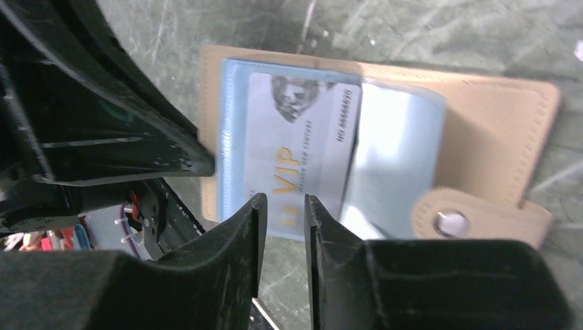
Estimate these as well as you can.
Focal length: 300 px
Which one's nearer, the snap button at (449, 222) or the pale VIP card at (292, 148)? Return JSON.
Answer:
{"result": "snap button"}
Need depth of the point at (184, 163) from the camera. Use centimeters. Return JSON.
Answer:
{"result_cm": 16.3}
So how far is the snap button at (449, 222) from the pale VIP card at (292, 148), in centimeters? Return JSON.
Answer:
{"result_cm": 7.7}
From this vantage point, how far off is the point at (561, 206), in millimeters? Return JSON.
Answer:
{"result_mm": 102}
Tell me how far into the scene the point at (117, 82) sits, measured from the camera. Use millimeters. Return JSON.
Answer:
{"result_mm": 140}
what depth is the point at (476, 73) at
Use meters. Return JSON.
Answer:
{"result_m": 0.112}
